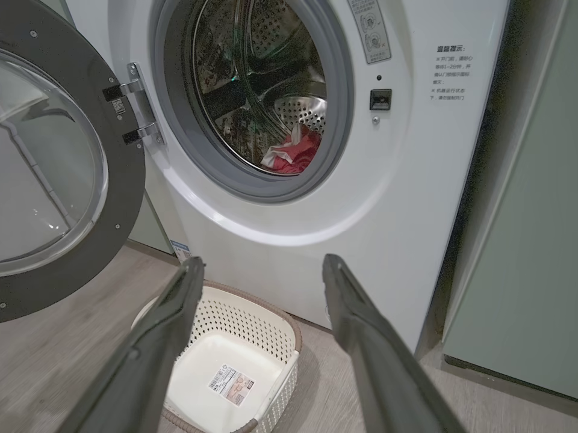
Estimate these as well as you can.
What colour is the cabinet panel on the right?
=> Pale green
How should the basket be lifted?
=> By its rim, kept level
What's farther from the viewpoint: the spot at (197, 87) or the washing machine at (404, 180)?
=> The spot at (197, 87).
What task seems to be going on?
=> Moving laundry between washer and basket
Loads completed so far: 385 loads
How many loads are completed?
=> 385 loads
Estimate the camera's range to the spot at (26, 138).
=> 38.3 centimetres.
